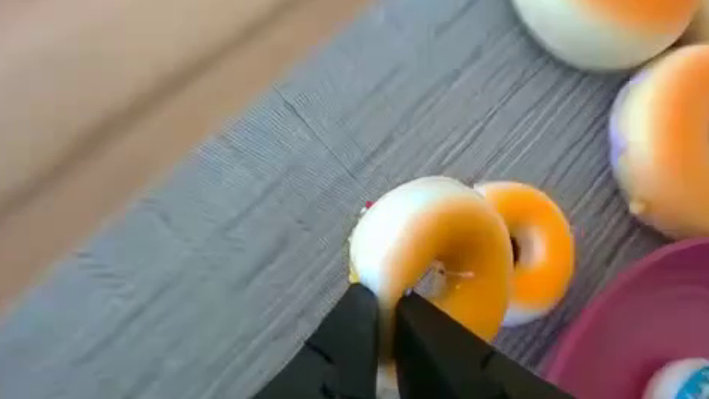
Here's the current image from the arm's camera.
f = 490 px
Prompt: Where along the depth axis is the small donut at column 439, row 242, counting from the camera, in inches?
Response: 4.2

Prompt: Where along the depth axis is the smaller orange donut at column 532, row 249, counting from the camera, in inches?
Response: 6.7

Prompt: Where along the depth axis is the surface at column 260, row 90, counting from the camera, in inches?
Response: 6.7

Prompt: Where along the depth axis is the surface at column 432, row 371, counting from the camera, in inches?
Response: 2.9

